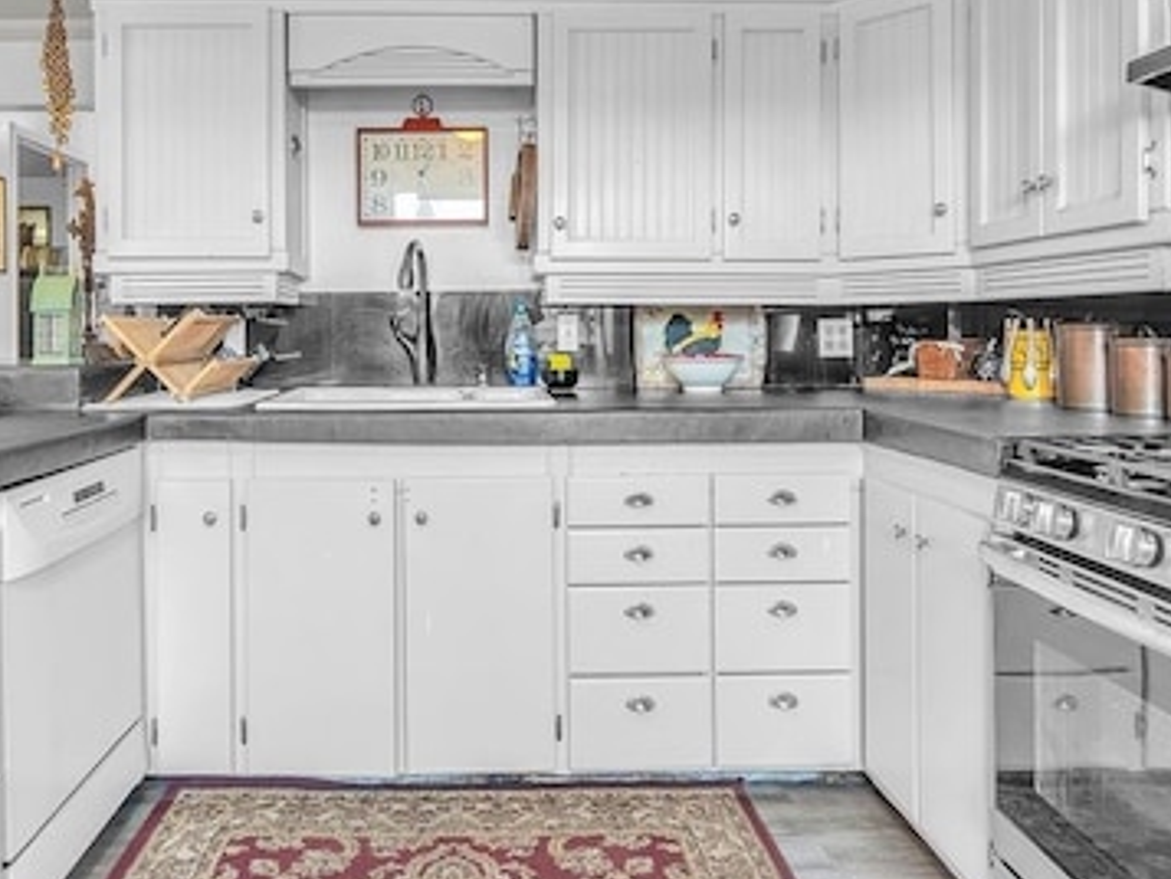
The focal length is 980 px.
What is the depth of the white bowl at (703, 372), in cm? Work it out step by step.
Opposite edges: (666, 367), (742, 364)
Physical size ≈ 22.2 cm
Size in the image = sqrt((742 - 666)^2 + (367 - 364)^2) = 76 px
Depth = focal length * physical size / size in the image = 980 * 22.2 / 76 = 286.3 cm
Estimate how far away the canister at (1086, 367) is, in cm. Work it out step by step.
Opposite edges: (1084, 321), (1081, 411)
Physical size ≈ 21.0 cm
Size in the image = sqrt((1084 - 1081)^2 + (411 - 321)^2) = 90 px
Depth = focal length * physical size / size in the image = 980 * 21.0 / 90 = 228.7 cm
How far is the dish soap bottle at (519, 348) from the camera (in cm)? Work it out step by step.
Opposite edges: (518, 299), (523, 388)
Physical size ≈ 28.1 cm
Size in the image = sqrt((523 - 518)^2 + (388 - 299)^2) = 89 px
Depth = focal length * physical size / size in the image = 980 * 28.1 / 89 = 309.4 cm
